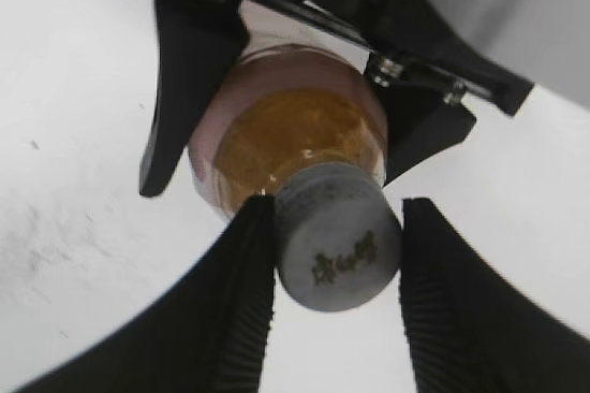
(1) What does the arm have to do, in the gripper's frame, to bring its fingertips to the cap? Answer in a sentence.
Solution: I'd say 0.000 metres to the left, 0.010 metres up and 0.013 metres back.
(2) Distance the end effector must still advance to draw level with the bottle? Tell me briefly.
Solution: Approx. 0.019 metres.
(3) What side-to-side motion aligns the claw with the bottle? Tell me briefly.
Solution: Estimate: 0.012 metres to the left.
